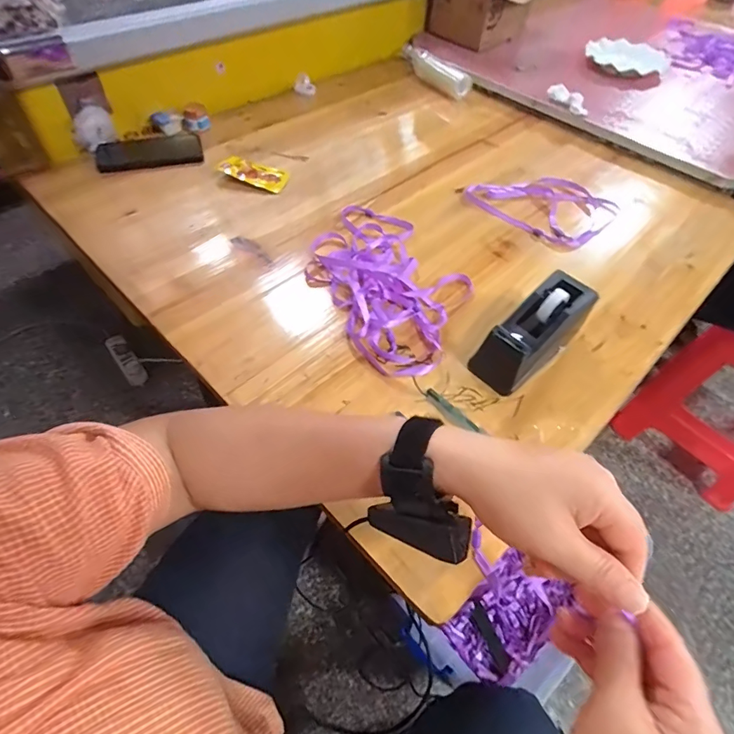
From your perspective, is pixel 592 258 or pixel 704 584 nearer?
pixel 592 258

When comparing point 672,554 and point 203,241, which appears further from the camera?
point 672,554

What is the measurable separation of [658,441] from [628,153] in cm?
85.4

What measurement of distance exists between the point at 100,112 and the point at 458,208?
24.54 inches

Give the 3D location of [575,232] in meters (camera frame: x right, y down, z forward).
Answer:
(0.318, -0.205, 0.690)

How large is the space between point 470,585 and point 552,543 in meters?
0.150

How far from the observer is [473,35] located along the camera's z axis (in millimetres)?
1012

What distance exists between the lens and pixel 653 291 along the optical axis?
2.027 feet

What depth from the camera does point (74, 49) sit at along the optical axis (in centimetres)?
68.9

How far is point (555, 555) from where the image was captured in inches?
10.18

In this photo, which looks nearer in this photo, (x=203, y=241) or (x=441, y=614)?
(x=441, y=614)

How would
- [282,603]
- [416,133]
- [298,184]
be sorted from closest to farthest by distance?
[282,603] < [298,184] < [416,133]

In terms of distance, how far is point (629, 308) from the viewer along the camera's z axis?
23.32 inches

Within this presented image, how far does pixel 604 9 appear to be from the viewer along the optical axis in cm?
133.5

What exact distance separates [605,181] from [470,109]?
0.311m

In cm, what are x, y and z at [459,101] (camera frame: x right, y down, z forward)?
(19.0, -54.4, 92.8)

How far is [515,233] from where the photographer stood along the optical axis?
26.99 inches

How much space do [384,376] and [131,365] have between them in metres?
1.156

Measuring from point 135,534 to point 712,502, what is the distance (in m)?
1.455

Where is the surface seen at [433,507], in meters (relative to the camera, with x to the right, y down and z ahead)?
(0.044, 0.093, 0.299)

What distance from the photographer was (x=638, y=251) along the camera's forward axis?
0.678m

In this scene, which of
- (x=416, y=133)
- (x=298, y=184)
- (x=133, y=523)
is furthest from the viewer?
(x=416, y=133)

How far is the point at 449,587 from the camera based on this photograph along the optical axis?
375mm
